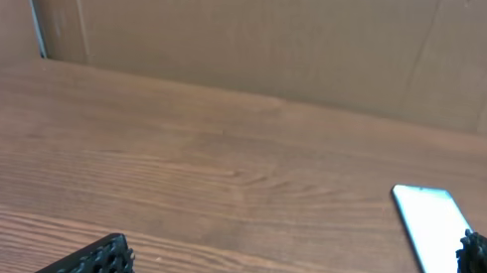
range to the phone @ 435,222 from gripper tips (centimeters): 32.0
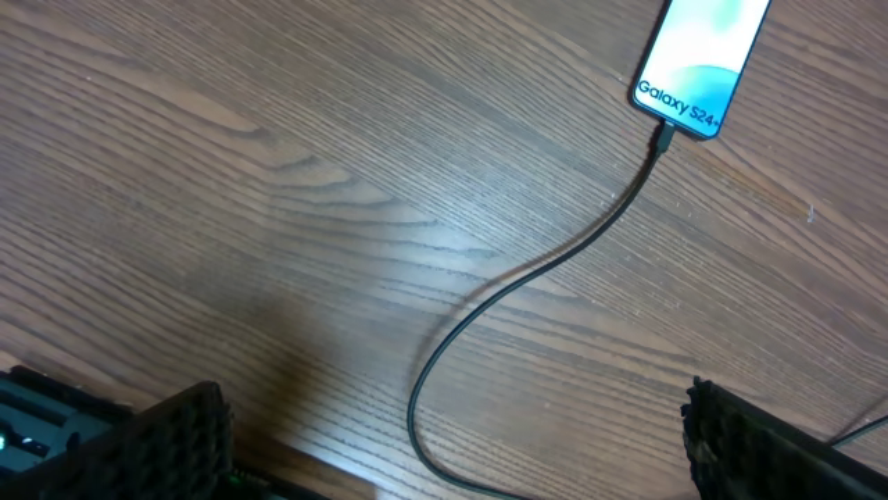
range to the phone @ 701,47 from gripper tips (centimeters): 36.1
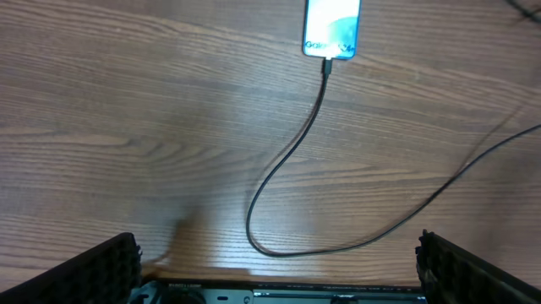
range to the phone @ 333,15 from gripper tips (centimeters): 36.5
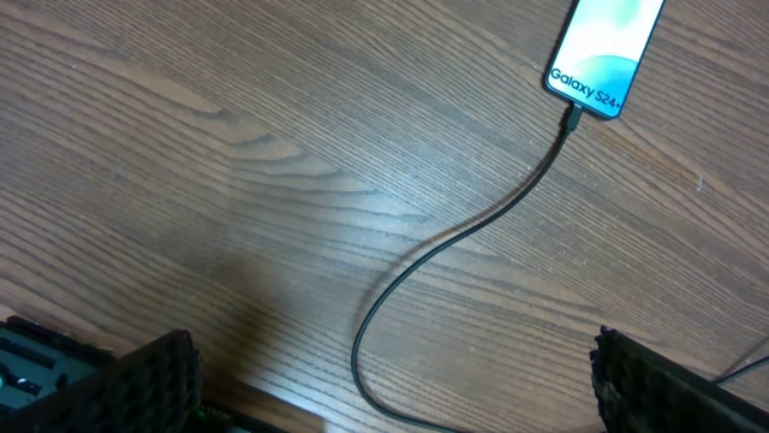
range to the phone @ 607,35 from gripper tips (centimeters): 36.5
